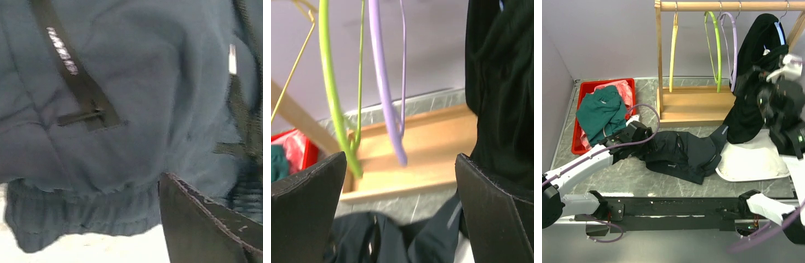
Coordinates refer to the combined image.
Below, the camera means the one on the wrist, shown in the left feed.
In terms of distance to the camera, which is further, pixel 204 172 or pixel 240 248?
pixel 204 172

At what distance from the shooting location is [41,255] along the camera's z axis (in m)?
0.266

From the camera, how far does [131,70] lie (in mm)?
194

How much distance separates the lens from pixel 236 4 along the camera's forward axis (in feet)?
0.828

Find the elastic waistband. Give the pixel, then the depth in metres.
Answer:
[74, 221], 0.170 metres

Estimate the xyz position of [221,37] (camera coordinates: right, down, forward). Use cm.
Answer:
(5.0, -5.4, 20.8)

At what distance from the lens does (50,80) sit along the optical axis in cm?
20.9

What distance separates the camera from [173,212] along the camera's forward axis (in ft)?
0.417

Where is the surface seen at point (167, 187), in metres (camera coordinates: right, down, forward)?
(0.014, 0.021, 0.138)

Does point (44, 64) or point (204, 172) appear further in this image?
point (204, 172)

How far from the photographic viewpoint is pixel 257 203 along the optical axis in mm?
290

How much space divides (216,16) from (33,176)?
139 mm

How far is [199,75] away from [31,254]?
7.11 inches

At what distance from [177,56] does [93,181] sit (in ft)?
0.274

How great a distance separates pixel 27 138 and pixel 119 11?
97 mm

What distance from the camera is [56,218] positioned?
16.5 centimetres

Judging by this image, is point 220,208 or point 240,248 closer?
point 240,248

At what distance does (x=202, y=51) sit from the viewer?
0.638 feet
